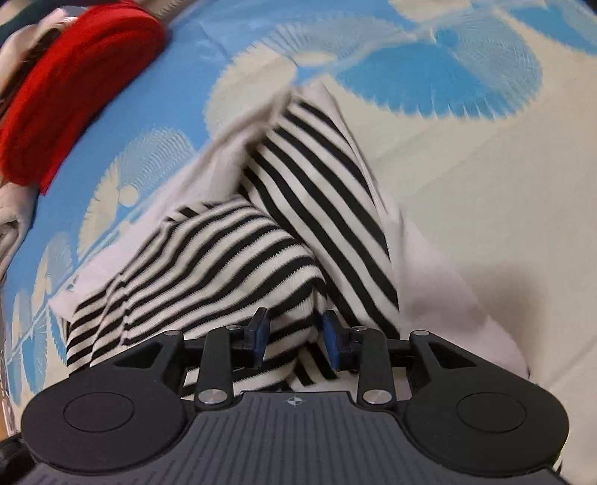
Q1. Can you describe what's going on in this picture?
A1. A dark two-fingered gripper is positioned over a crumpled piece of fabric lying on a patterned sheet. More folded fabric items are gathered at the upper left edge of the view.

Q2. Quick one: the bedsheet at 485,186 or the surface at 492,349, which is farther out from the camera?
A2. the bedsheet at 485,186

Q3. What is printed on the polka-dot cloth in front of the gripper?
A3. It's not polka-dot; it has stripes.

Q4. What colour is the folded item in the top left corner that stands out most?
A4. It is bright red.

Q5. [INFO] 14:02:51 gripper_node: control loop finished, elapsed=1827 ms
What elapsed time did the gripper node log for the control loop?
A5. 1827 ms

